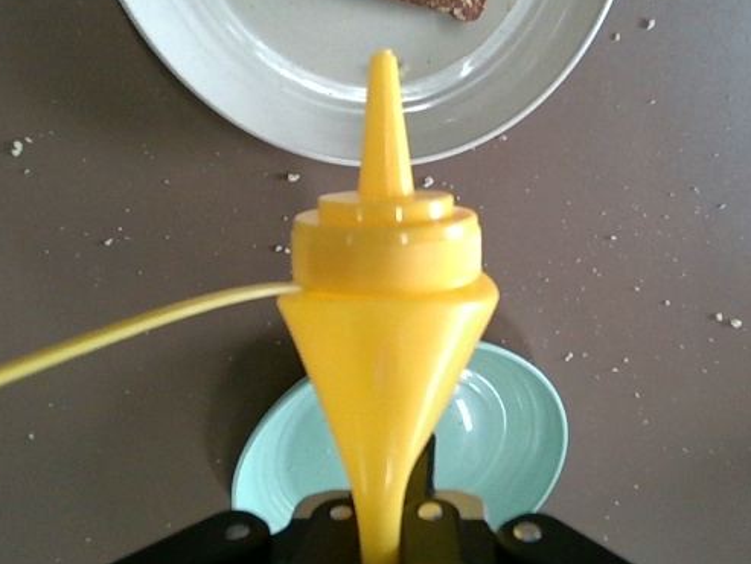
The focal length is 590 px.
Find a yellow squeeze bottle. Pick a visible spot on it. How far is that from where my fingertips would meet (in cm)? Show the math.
Where the fingertips would meet: pixel (404, 469), depth: about 16.4 cm
Yellow squeeze bottle: pixel (389, 313), depth: about 11.1 cm
Forward = object depth - fingertip depth = 11.1 - 16.4 = -5.3 cm
Right of the fingertips: about 0.1 cm
Down from the fingertips: about -4.9 cm
Distance = sqrt(forward^2 + right^2 + down^2) = sqrt((-5.3)^2 + 0.1^2 + (-4.9)^2) = 7.2 cm
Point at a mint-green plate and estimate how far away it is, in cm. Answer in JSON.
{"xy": [501, 433], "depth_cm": 37.3}
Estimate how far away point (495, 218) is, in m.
0.309
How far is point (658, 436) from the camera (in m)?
0.430
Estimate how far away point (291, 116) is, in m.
0.241
